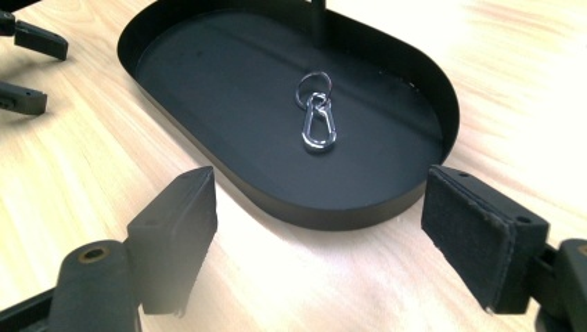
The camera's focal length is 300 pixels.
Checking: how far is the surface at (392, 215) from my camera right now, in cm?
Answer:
17.0 centimetres
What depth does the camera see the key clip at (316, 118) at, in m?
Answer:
0.221 metres
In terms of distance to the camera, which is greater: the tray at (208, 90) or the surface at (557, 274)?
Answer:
the tray at (208, 90)
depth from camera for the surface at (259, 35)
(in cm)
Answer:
29.0 centimetres
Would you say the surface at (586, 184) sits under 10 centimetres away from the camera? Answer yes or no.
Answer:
no
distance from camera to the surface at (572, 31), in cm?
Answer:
25.5 centimetres
